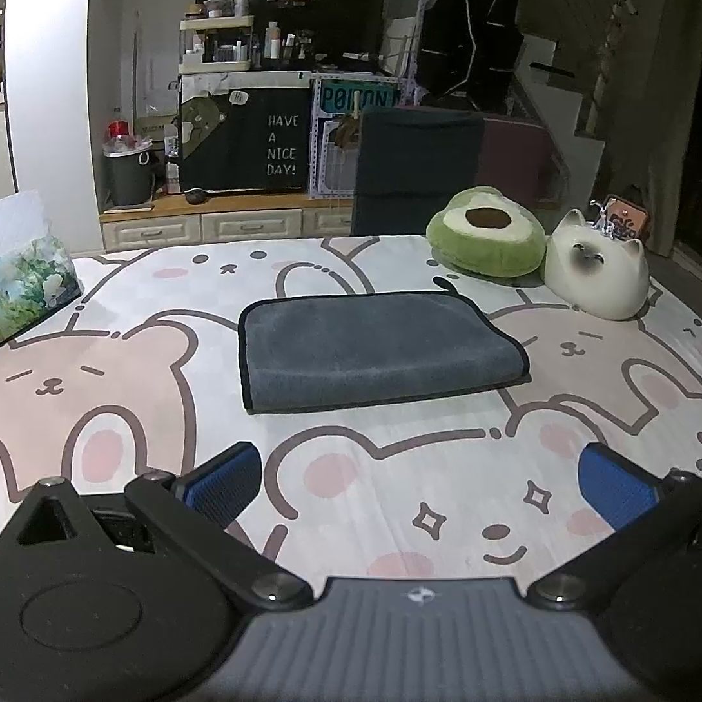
The green avocado plush is the goal: which vertical direction on screen gets the bear-print cloth seen at (99, 399) there?
=> up
Judging by depth from the camera, is the green avocado plush farther or closer than the bear-print cloth seen at (99, 399)?
=> farther
In terms of width, is the green avocado plush smaller than 200 millimetres?
=> yes
Looking at this image, is the bear-print cloth seen at (99, 399) placed to the right or the left of the green avocado plush?
=> left
With the green avocado plush as the goal, is the required motion of the grey towel seen at (373, 351) to the left or to the right in the image?
=> right
quick one: in the image, would the green avocado plush go down or up to get to the grey towel seen at (373, 351)?
=> down
